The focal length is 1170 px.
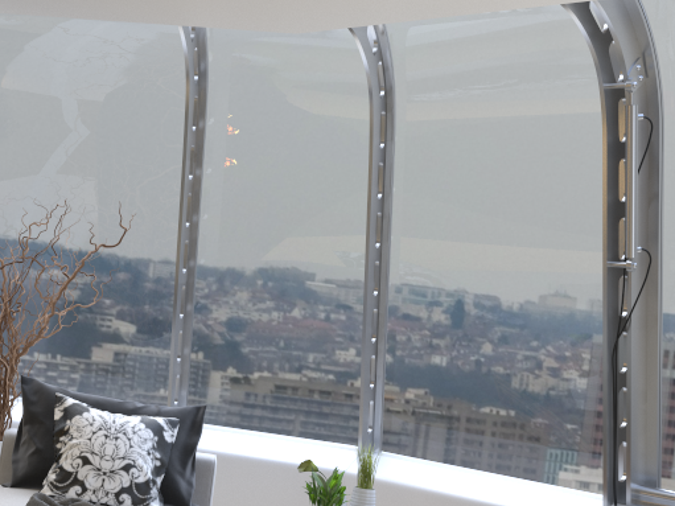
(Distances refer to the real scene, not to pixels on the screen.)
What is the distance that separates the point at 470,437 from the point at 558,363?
772 millimetres

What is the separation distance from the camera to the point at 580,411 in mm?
6599

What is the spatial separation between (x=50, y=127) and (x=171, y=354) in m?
1.64

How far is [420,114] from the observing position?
22.8ft

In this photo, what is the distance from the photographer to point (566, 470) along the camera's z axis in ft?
22.0

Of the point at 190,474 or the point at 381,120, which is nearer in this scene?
the point at 190,474

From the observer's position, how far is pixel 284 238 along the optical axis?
733cm

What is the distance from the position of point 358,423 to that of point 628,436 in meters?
1.90

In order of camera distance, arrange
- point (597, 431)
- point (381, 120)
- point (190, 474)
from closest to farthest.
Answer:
1. point (190, 474)
2. point (597, 431)
3. point (381, 120)

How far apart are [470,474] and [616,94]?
229cm

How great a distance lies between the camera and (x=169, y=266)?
746 cm

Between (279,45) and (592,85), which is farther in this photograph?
(279,45)

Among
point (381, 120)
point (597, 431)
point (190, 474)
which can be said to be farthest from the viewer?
point (381, 120)

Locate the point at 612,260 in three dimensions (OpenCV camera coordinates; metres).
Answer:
(1.36, 0.05, 6.08)

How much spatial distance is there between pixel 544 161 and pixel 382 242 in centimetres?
117

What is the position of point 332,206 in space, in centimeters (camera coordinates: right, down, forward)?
(-4, -28, 726)

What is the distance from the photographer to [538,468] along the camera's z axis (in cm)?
681

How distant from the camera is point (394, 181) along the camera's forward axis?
23.4ft

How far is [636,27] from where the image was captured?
5896 millimetres

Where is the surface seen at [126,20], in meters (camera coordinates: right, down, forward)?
(-1.09, -1.20, 6.08)

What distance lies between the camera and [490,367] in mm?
6916

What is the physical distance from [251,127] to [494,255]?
5.47 feet
